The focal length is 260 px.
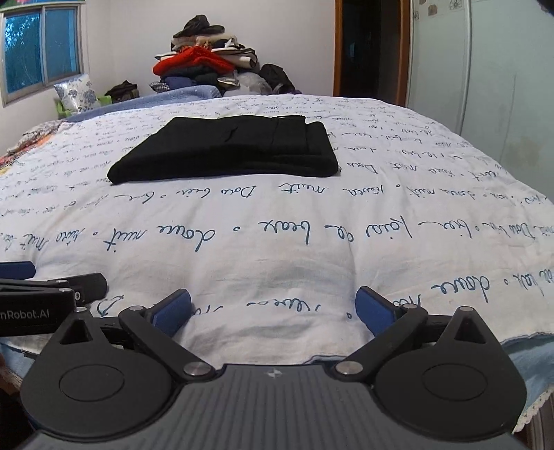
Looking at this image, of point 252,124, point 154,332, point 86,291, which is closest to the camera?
point 154,332

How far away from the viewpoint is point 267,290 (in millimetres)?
153

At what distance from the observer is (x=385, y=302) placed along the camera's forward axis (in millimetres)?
105

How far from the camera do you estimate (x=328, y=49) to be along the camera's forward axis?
2.112m

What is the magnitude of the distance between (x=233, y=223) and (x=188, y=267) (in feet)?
0.166

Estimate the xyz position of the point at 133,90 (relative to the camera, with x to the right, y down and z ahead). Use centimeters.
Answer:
(-169.3, -168.8, 238.1)

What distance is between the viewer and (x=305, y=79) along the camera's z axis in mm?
2330

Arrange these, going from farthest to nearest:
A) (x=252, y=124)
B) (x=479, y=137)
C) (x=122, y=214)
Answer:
1. (x=479, y=137)
2. (x=252, y=124)
3. (x=122, y=214)

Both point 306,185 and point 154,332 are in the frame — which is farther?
point 306,185

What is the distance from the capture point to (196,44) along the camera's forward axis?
178.9cm

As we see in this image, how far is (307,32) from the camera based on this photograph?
2.015 metres

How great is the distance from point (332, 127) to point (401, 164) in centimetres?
17.9

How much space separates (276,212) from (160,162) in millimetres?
159

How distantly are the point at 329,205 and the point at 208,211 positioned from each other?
0.338ft

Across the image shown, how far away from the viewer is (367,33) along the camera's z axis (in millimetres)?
2808

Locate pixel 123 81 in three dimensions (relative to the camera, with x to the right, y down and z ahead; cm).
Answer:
(-190.3, -189.7, 240.5)

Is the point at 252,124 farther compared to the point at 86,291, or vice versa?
the point at 252,124

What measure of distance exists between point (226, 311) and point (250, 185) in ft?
0.479

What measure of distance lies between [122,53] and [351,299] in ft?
11.790

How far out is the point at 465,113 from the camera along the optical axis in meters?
0.691

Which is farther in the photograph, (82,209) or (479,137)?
(479,137)

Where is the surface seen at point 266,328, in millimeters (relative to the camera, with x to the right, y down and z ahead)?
(-5, 49, 128)

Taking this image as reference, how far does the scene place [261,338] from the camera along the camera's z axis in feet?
0.405
